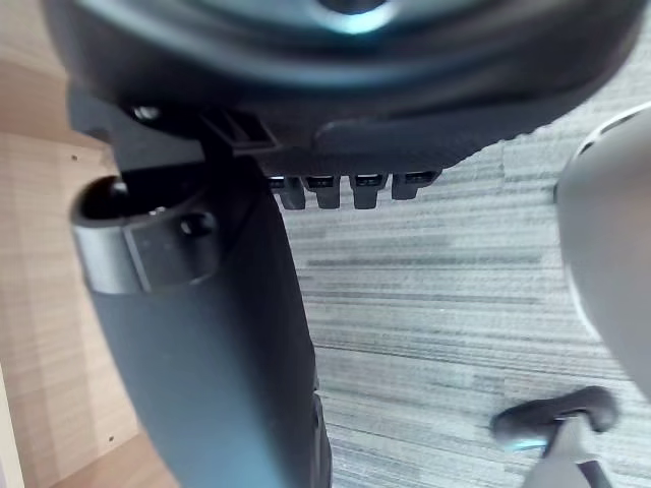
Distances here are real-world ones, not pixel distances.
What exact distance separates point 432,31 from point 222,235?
1.66 inches

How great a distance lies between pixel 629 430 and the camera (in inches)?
18.23

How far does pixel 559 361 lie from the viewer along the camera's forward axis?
0.496m

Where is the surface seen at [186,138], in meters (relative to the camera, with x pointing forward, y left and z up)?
(0.050, 0.024, 0.018)

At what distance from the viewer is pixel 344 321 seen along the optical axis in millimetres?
652

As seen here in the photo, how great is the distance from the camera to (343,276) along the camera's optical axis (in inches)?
25.33

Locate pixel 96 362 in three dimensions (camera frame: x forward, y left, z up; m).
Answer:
(0.649, 0.504, -0.248)

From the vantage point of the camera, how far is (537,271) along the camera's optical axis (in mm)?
499

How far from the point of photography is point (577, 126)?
0.461 m

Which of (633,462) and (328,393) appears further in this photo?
(328,393)

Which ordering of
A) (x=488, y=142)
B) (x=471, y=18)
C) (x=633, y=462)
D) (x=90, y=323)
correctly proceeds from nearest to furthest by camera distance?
1. (x=471, y=18)
2. (x=488, y=142)
3. (x=633, y=462)
4. (x=90, y=323)

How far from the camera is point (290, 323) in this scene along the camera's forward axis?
68 millimetres

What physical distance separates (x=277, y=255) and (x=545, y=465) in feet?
1.795

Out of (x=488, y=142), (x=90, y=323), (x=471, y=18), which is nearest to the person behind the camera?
(x=471, y=18)

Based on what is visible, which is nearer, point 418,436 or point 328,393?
point 418,436

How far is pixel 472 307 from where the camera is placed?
0.545 m

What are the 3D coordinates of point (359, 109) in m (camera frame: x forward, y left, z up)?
(0.049, -0.004, 0.022)

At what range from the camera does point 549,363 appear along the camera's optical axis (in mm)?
502

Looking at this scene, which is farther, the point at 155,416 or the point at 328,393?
the point at 328,393

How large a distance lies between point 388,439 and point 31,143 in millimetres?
862

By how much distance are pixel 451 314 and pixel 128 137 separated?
587mm

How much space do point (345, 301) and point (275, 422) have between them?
23.23 inches

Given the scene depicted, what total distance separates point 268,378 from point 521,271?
0.555 meters
